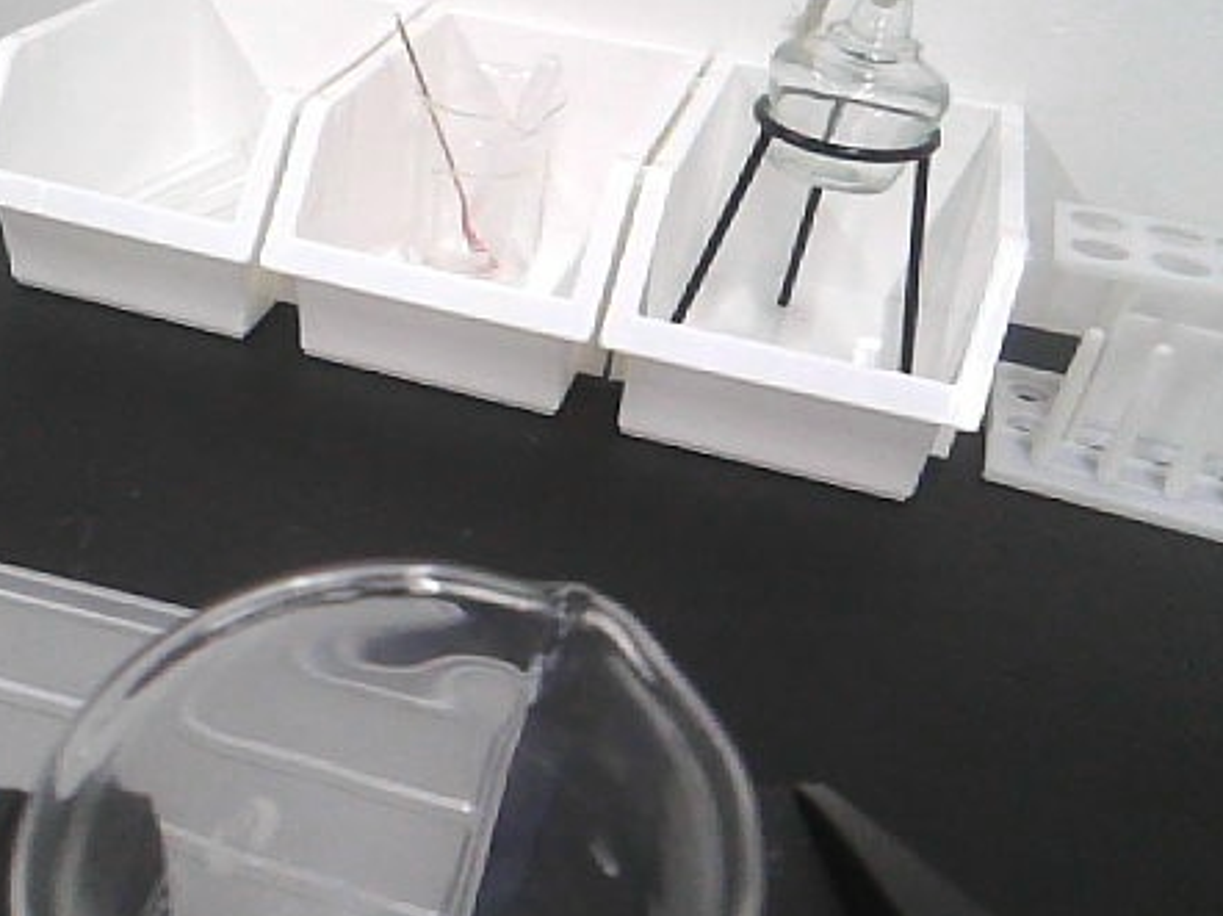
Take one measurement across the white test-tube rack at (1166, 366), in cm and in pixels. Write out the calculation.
True span: about 12.9 cm
Edges: (1134, 515), (1197, 231)
Span in the image = sqrt((1197 - 1134)^2 + (515 - 231)^2) = 291 px
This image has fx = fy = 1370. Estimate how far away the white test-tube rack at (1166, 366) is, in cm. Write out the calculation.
Distance = focal length * true span / span in the image = 1370 * 12.9 / 291 = 60.7 cm
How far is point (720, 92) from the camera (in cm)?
68.2
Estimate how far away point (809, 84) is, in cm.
59.8
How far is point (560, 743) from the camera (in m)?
0.118
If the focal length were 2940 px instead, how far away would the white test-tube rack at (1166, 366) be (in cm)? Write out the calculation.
Distance = focal length * true span / span in the image = 2940 * 12.9 / 291 = 130.3 cm
